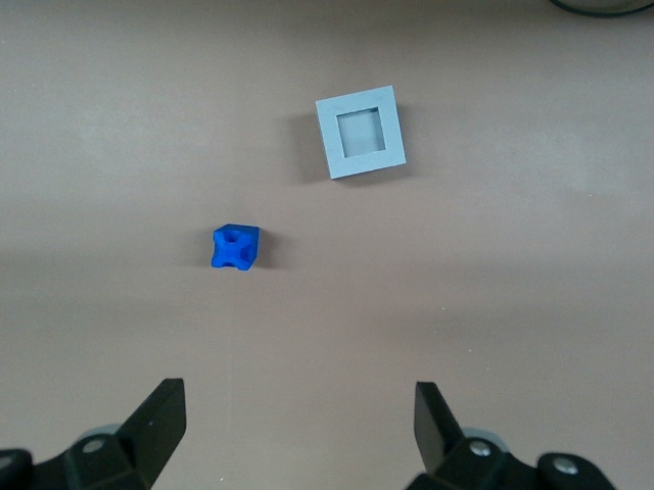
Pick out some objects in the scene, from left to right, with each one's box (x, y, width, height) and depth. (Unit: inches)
blue plastic block: [212, 224, 48, 47]; 18.1 in
blue plastic block: [316, 86, 90, 93]; 18.4 in

